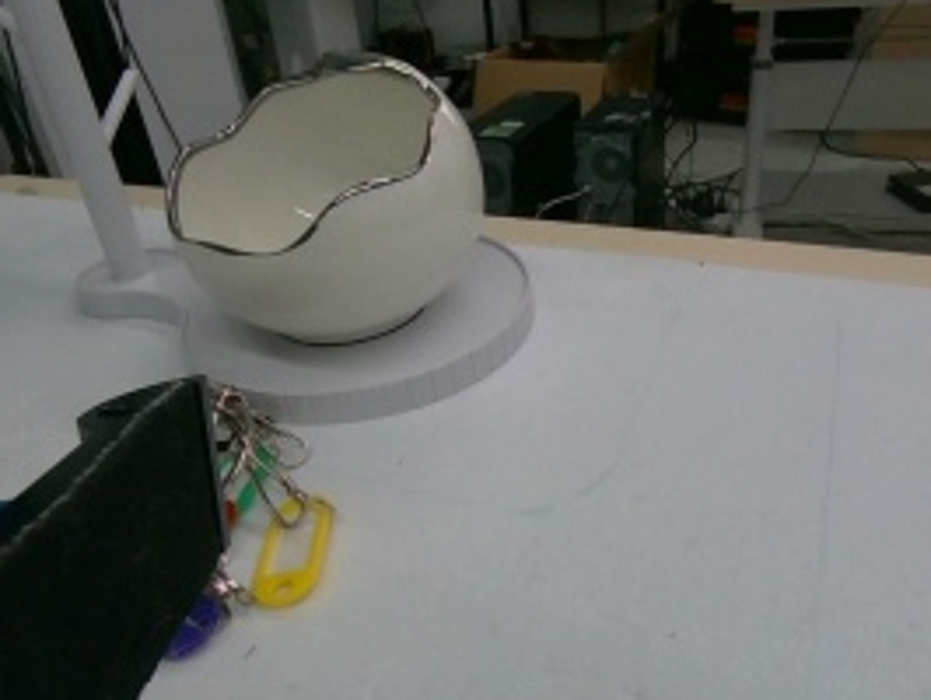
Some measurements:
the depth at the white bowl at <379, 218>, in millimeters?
282 mm

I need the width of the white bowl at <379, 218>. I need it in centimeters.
12.0 cm

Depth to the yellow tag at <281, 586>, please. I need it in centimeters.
23.5 cm

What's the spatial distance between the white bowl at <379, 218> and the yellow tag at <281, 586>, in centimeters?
13.4 cm

